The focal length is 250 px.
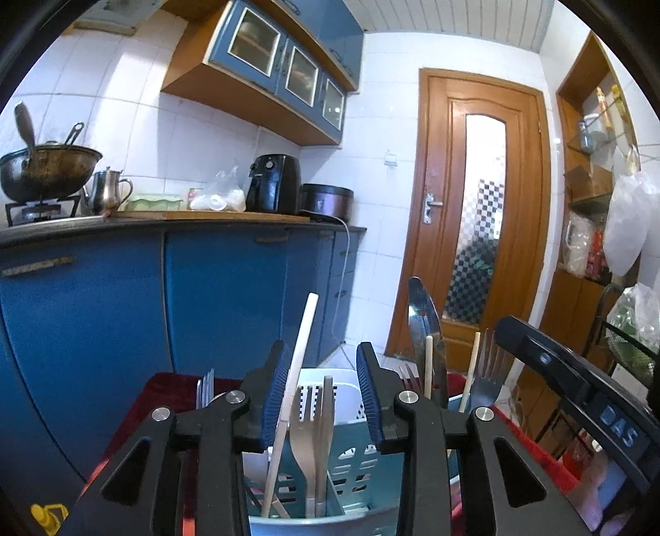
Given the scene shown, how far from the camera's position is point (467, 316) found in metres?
1.361

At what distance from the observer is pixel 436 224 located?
134.5 cm

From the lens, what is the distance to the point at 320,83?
3.564 feet

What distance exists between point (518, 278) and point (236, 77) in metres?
1.690

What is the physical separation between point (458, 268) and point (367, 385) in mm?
1468

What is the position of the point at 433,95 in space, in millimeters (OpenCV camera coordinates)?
(677, -1166, 1168)

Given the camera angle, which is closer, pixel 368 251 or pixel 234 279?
pixel 234 279

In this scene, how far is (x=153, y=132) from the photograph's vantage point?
699 mm

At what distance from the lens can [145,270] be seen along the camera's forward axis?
0.417m

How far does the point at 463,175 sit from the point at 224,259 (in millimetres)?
1338

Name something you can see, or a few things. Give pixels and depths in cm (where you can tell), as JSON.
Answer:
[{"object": "wooden door", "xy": [483, 215], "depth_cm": 121.9}, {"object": "steel knife", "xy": [423, 326], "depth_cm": 16.2}, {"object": "white chopstick", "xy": [295, 371]}, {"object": "white perforated basket", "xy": [314, 396]}, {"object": "air fryer", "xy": [272, 184], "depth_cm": 101.7}, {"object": "red cloth", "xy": [165, 392], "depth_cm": 29.7}]

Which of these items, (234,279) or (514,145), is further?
(514,145)

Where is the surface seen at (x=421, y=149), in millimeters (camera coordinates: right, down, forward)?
(574, -792, 1286)

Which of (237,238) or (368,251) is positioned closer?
(237,238)

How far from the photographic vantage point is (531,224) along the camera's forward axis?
3.546 feet

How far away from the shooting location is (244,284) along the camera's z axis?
0.711 m

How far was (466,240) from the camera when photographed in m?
1.292

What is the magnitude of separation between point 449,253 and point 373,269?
476 millimetres
